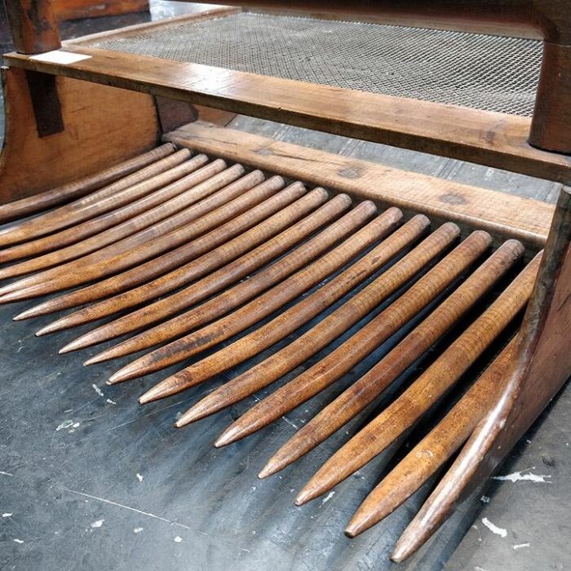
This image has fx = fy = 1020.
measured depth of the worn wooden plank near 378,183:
83.5 centimetres
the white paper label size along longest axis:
4.9 centimetres
